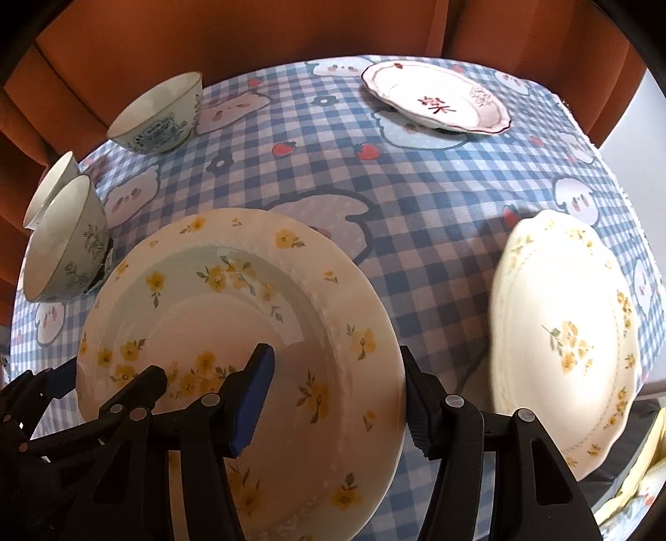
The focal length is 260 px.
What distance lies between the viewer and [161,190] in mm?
211

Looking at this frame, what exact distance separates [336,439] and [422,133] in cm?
27.3

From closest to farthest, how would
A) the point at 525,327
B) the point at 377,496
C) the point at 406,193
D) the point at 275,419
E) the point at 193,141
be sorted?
the point at 377,496 → the point at 275,419 → the point at 525,327 → the point at 406,193 → the point at 193,141

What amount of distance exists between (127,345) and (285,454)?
0.119 metres

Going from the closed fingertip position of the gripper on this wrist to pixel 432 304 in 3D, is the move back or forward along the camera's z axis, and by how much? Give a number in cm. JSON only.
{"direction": "forward", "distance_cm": 3.2}

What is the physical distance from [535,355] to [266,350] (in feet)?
0.592

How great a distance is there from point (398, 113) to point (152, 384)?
1.080ft

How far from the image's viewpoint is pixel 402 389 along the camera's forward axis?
0.091 m

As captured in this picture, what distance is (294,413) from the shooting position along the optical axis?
0.112m

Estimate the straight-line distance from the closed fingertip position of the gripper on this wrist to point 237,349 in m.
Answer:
0.052

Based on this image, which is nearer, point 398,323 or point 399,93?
point 398,323

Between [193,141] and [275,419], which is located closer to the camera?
[275,419]

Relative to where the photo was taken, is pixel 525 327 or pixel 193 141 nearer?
pixel 525 327

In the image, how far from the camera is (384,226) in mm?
182

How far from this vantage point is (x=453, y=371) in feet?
0.479

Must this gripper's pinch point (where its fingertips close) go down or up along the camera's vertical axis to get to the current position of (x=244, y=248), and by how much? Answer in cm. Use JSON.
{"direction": "up", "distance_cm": 5.6}

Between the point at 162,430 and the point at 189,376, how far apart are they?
2.86 inches

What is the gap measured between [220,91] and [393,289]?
14.95 inches

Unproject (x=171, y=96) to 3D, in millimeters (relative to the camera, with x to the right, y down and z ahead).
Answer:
(-199, -237, 206)

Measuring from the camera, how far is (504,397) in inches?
4.60

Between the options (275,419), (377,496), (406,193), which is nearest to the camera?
(377,496)

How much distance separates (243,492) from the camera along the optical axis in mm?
95

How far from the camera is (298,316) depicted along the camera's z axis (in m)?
0.121

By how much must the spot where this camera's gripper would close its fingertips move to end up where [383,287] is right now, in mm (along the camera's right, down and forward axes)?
(33, -36, 37)

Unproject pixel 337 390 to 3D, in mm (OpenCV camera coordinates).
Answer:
(2, 41, 96)

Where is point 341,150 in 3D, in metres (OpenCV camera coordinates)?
(0.010, -0.125, 0.213)

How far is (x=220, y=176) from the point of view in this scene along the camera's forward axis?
0.209m
